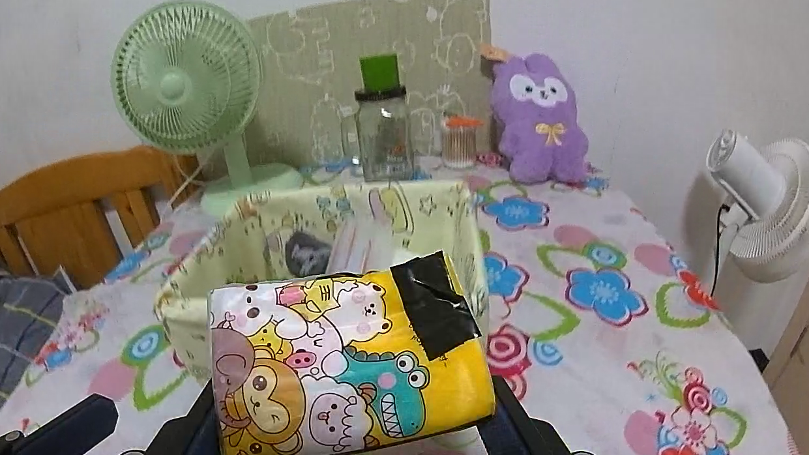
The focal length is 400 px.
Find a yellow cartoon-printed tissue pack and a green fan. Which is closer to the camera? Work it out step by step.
Yellow cartoon-printed tissue pack: pixel (330, 364), depth ≈ 10.0 cm
Green fan: pixel (185, 67), depth ≈ 40.9 cm
Comparison: 10.0 < 40.9
Closer: yellow cartoon-printed tissue pack
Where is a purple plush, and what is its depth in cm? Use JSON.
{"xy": [544, 143], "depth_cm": 49.0}
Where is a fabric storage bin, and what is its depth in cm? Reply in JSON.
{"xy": [254, 244], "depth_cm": 34.5}
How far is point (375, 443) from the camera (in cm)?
9.6
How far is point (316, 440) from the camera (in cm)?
9.4
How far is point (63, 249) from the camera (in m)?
0.859
